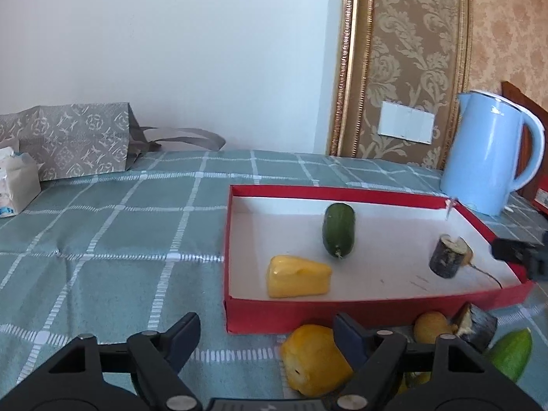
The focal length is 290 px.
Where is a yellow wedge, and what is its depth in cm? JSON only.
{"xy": [297, 276], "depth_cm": 21.1}
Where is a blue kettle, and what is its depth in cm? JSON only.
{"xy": [491, 153], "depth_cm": 40.5}
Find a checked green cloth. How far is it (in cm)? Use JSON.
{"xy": [96, 254], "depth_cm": 25.0}
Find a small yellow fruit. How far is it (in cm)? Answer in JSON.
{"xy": [431, 326], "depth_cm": 17.9}
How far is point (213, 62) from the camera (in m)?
0.61
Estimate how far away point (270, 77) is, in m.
0.65
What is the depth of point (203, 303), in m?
0.21
